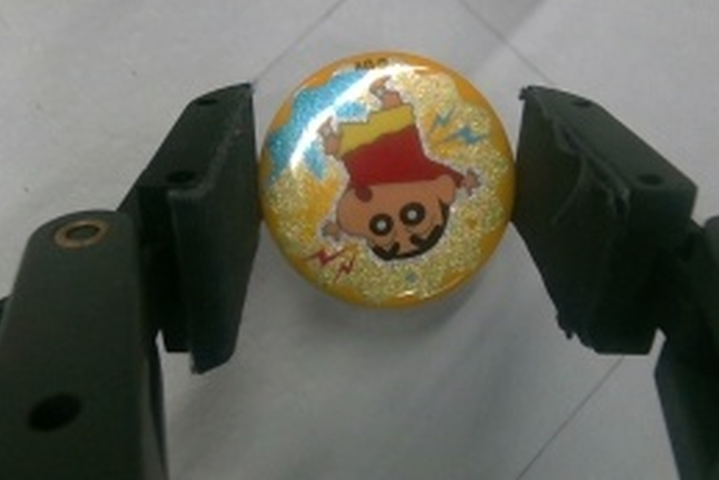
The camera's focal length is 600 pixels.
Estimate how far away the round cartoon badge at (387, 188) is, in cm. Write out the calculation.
Actual size ≈ 4.0 cm
Edge pixels: (387, 54), (387, 306)
Size in pixels = 306 - 54 = 252 px
Depth = focal length × actual size / size in pixels = 600 × 4.0 / 252 = 9.5 cm
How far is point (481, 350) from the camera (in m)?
0.119
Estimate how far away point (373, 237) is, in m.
0.093
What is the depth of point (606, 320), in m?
0.082
